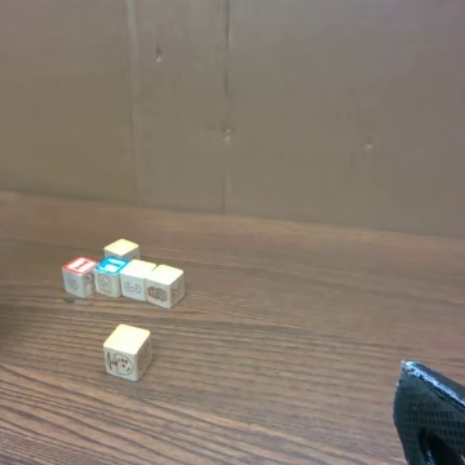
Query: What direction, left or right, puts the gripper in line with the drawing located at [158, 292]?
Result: left
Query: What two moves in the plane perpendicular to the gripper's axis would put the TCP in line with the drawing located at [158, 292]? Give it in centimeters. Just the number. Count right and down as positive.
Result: (-3.5, 16.5)
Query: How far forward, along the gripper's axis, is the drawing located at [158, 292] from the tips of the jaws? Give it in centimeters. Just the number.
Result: 29.3
